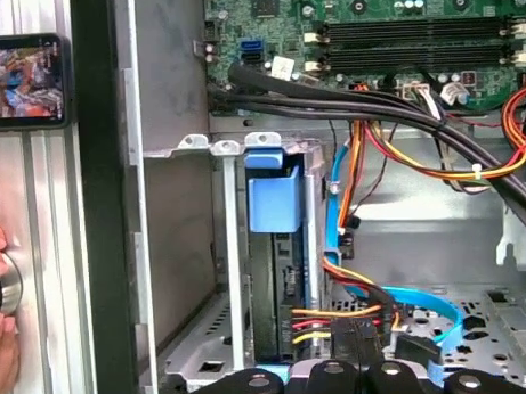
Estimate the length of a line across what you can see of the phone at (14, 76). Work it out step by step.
Physical size ≈ 7.6 cm
Endpoints: (13, 35), (17, 125)
Size in pixels = sqrt((17 - 13)^2 + (125 - 35)^2) = 90 px
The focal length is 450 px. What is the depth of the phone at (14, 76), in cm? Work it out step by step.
Depth = focal length * physical size / size in pixels = 450 * 7.6 / 90 = 38.0 cm
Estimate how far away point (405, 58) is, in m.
0.33
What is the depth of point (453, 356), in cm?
27.3
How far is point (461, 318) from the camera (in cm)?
19.7
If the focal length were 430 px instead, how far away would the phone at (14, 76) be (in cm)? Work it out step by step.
Depth = focal length * physical size / size in pixels = 430 * 7.6 / 90 = 36.3 cm
